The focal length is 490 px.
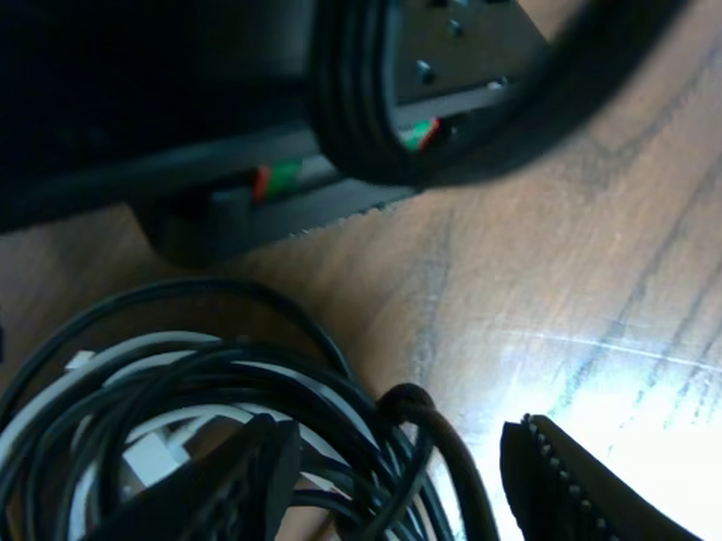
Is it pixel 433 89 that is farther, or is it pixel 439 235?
pixel 439 235

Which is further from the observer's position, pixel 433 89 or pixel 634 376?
pixel 634 376

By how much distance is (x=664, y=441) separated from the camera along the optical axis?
0.144 m

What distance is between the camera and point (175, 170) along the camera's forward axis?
0.048m

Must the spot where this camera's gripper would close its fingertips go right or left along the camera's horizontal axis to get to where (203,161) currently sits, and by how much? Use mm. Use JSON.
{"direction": "left", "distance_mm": 22}

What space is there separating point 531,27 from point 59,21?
0.068 metres

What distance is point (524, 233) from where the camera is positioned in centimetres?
15.4

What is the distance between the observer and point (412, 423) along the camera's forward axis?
13.2cm

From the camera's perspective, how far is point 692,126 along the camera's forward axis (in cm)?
15.4

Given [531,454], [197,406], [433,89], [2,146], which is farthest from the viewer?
[197,406]

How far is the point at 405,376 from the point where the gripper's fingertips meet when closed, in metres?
0.057

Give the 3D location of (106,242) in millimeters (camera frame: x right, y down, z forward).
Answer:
(-81, -9, 163)

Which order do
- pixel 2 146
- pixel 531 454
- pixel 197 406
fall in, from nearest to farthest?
pixel 2 146 → pixel 531 454 → pixel 197 406

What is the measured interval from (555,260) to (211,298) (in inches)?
4.35

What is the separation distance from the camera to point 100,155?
0.044m

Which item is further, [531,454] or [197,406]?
[197,406]

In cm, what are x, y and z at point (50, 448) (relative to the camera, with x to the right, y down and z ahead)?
(-8.7, 5.0, 14.4)

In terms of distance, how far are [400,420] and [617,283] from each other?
3.21 inches

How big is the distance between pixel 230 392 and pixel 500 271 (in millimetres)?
89

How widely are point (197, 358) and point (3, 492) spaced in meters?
0.065

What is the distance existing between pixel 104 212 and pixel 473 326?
124mm

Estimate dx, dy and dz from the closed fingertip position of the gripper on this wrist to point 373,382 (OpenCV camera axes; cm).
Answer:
(-0.3, 0.1, 5.8)

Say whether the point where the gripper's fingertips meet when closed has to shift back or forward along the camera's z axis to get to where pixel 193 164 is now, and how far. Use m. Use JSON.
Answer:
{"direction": "back", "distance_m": 0.046}

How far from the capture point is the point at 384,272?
0.156m

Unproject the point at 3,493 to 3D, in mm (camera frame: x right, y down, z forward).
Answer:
(-98, 62, 142)

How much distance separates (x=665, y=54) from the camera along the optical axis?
15.7 cm

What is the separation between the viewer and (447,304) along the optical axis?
0.154 metres
